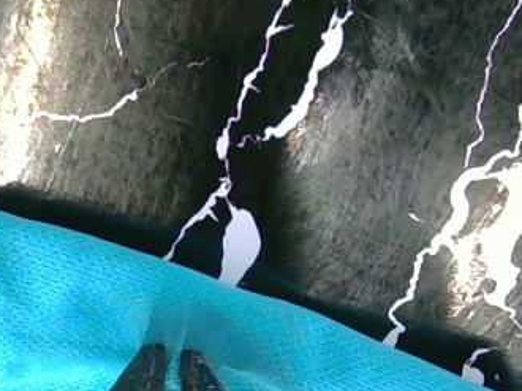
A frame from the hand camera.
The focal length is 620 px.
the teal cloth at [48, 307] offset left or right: 2.8 cm to the left
